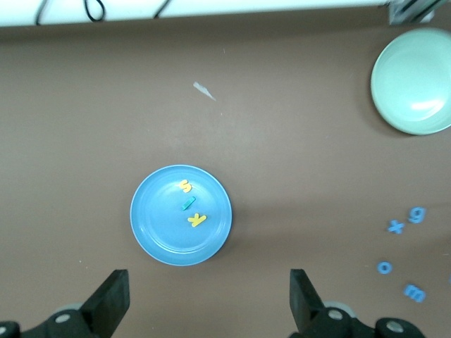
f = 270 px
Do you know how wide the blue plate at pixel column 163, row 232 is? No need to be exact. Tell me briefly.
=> About 8 in across.
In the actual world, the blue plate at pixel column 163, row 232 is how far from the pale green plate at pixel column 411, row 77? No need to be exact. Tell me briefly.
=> 23 in or so.
